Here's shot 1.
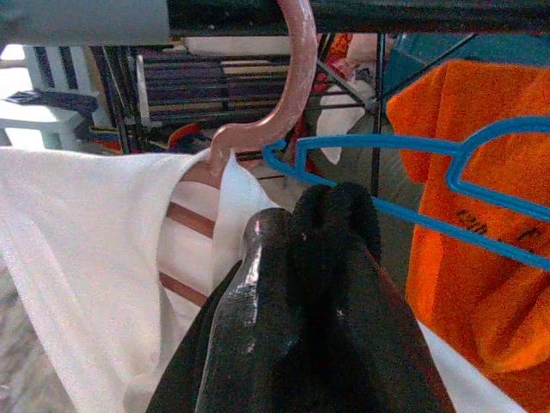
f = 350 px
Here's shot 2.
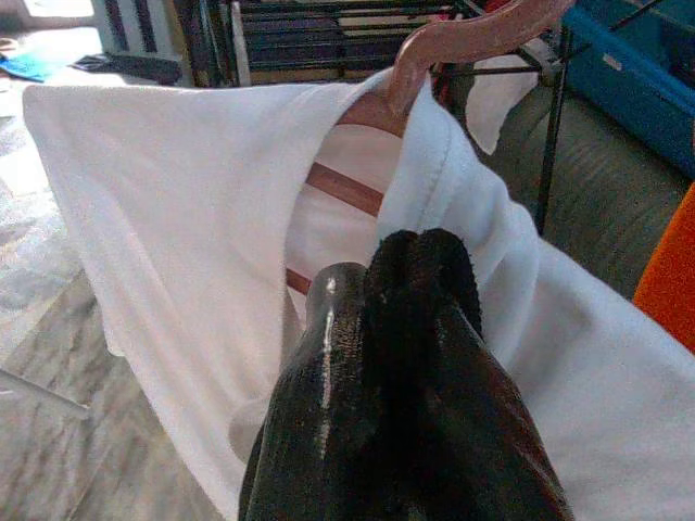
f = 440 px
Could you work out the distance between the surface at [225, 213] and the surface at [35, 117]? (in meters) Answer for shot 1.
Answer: 1.162 m.
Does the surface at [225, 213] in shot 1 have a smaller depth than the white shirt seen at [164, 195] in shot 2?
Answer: Yep.
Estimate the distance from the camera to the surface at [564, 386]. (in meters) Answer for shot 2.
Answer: 0.106 m.
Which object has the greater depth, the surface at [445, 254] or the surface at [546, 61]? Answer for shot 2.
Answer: The surface at [546, 61].
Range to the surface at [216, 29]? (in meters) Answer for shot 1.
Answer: 0.092 m.
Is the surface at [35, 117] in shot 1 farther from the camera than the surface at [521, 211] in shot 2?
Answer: Yep.
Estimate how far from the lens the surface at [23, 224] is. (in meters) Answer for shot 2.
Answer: 1.079 m.
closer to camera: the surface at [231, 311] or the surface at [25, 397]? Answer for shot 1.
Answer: The surface at [231, 311].
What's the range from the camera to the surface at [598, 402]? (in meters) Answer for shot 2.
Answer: 0.105 m.
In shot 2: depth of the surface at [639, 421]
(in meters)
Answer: 0.105 m.
